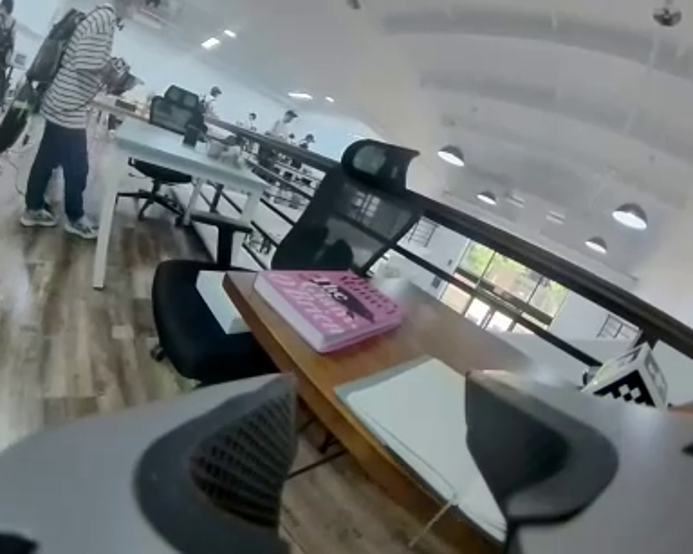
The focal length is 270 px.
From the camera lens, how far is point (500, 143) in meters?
4.70

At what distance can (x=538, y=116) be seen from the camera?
3307 millimetres

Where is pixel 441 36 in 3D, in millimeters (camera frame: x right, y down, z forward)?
(1322, -3526, 2936)

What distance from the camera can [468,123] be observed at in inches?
186.59

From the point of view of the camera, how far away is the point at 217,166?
4.161 feet

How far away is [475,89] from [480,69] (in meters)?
0.53

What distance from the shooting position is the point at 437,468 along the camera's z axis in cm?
22.7

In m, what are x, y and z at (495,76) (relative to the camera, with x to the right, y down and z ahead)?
(2.238, -3.057, 3.110)

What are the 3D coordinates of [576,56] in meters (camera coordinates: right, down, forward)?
(2.673, -2.559, 1.894)

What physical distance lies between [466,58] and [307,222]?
4.18 m

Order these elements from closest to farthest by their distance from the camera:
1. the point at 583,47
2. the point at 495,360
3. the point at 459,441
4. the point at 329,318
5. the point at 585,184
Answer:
the point at 459,441 < the point at 329,318 < the point at 495,360 < the point at 583,47 < the point at 585,184

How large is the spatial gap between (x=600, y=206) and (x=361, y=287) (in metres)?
6.64

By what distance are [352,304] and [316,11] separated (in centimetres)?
453.9

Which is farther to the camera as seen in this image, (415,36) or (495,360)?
(415,36)

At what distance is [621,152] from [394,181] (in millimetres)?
4730

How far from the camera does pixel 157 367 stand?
1008 millimetres

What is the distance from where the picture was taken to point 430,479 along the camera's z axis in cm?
21.3

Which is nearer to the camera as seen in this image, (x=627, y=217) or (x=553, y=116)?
(x=627, y=217)

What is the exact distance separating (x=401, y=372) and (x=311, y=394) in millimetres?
136

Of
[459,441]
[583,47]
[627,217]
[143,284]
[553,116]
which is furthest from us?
[553,116]

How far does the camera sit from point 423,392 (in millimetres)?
337

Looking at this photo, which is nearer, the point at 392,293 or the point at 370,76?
the point at 392,293

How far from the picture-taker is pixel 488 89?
3.48 metres
